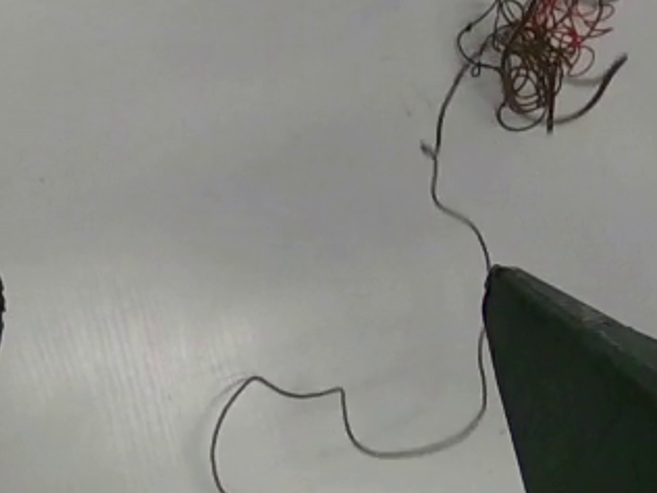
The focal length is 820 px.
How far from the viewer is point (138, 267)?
41.1 centimetres

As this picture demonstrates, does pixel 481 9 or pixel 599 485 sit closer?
pixel 599 485

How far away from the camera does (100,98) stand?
41.7cm

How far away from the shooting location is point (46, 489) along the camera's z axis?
37.7 cm

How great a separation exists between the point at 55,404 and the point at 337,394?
14.7 cm

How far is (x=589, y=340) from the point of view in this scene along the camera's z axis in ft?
0.36

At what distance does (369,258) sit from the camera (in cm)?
46.3

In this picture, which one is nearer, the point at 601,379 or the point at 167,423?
the point at 601,379

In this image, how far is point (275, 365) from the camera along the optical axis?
0.43 meters

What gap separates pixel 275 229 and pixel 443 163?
0.382 feet

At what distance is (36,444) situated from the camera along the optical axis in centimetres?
37.9

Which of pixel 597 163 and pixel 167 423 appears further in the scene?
pixel 597 163

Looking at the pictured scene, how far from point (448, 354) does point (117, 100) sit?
0.23 metres

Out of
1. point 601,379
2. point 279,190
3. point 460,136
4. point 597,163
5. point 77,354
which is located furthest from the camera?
point 597,163

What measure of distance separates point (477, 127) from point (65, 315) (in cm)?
26.9

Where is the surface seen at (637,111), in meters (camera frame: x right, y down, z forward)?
(0.205, -0.091, 0.561)

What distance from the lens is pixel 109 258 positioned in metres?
0.41

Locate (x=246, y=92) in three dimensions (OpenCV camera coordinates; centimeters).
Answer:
(-4.6, -8.6, 45.0)

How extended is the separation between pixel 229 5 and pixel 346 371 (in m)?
0.21

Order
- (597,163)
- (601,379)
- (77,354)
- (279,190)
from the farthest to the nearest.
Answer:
(597,163)
(279,190)
(77,354)
(601,379)

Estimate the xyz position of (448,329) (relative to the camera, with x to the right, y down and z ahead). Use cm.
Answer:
(6.7, 4.6, 47.5)

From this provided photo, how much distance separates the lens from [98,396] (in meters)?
0.39

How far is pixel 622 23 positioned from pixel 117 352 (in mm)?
406
